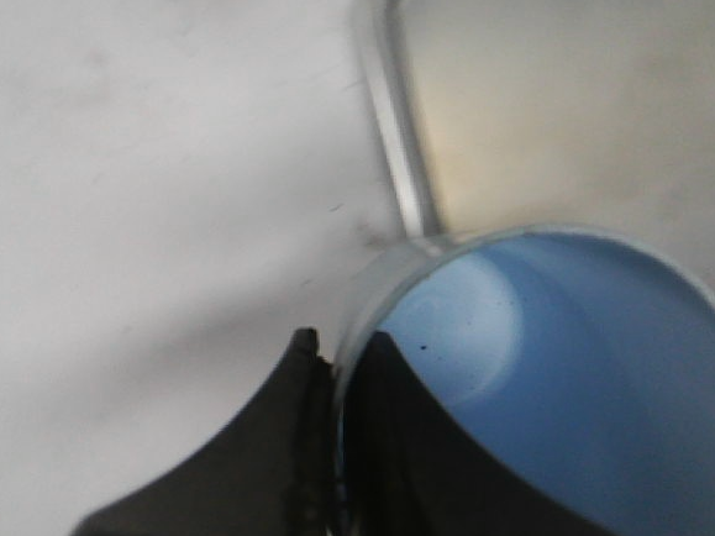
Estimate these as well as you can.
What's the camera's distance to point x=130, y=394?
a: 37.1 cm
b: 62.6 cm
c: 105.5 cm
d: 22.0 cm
d
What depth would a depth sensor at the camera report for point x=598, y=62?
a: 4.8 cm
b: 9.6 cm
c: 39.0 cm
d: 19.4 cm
d
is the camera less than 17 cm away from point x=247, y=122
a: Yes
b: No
b
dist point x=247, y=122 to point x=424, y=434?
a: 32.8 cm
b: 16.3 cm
b
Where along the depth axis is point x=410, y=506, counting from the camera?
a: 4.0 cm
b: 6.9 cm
b
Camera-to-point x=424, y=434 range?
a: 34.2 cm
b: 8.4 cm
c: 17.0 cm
b
